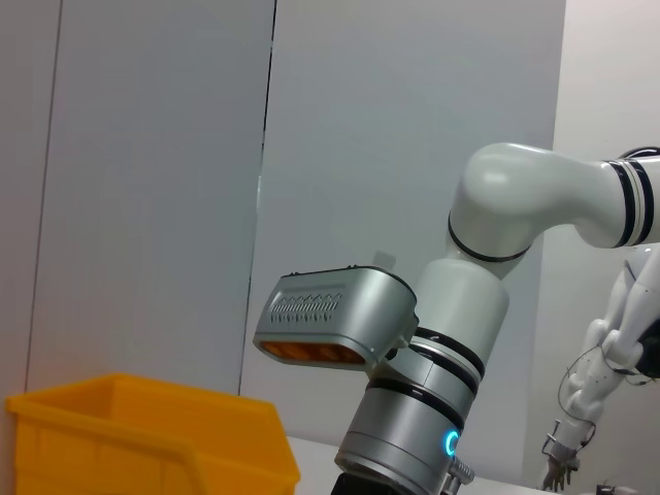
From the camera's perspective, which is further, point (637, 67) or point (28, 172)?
point (637, 67)

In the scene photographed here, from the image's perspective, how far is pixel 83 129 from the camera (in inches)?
22.62

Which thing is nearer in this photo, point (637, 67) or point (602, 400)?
point (602, 400)

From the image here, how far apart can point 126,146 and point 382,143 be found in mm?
379

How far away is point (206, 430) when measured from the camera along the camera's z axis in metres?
0.605

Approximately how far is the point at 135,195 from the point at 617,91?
2264mm

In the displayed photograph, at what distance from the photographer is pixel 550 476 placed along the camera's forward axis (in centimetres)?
202.5

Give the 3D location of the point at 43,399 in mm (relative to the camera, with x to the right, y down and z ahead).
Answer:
(-237, 127, 537)

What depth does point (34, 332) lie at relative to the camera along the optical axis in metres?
0.537

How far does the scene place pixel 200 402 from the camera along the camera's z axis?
0.611m

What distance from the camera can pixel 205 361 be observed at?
84.2 centimetres

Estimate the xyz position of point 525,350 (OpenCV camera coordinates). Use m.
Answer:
(0.263, 0.131, 0.825)

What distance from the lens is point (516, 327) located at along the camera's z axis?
32.57 inches

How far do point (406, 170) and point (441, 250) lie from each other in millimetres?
121

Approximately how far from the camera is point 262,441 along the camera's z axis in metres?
0.589

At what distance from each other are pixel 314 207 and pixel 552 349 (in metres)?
1.862

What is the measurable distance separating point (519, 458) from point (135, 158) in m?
0.599

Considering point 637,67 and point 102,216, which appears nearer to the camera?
point 102,216

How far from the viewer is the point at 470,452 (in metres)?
0.837

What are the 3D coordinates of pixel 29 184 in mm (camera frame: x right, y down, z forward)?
(-240, -54, 518)

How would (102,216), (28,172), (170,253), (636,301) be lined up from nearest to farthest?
(28,172) < (102,216) < (170,253) < (636,301)

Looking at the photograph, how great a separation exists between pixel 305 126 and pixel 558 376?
1.932 meters

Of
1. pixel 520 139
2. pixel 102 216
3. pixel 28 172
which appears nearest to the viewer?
pixel 28 172
